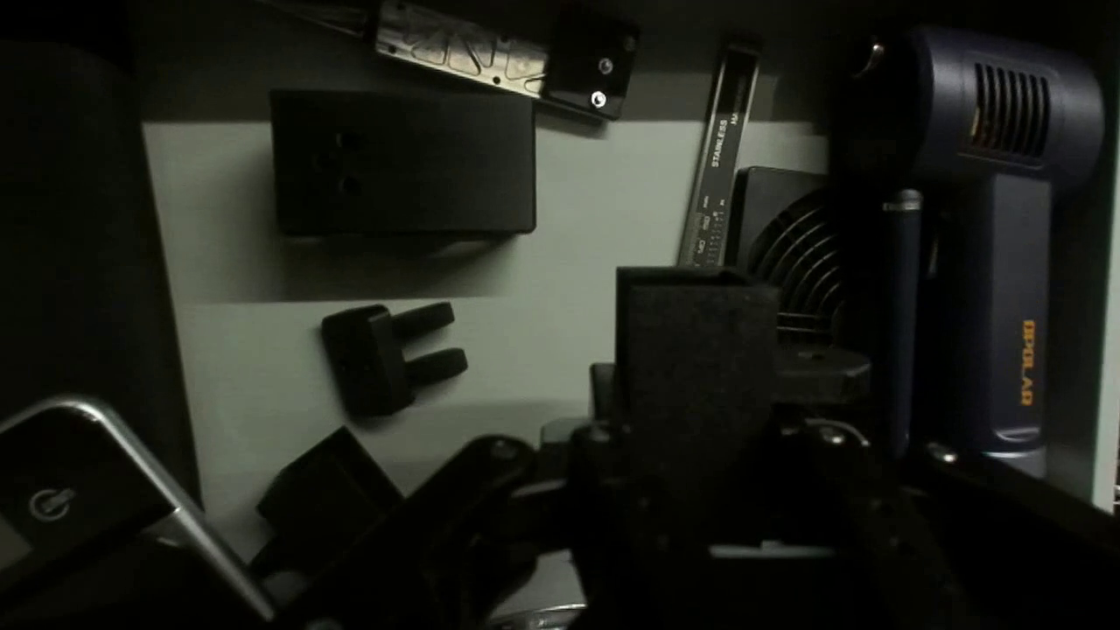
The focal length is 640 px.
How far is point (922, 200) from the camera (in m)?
0.25
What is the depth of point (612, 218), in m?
0.27
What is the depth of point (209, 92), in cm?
23.6
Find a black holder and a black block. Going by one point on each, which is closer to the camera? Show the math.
Black holder: at (367, 333), depth ≈ 23.3 cm
Black block: at (398, 164), depth ≈ 21.0 cm
Compare the depths: 21.0 < 23.3
Closer to the camera: black block
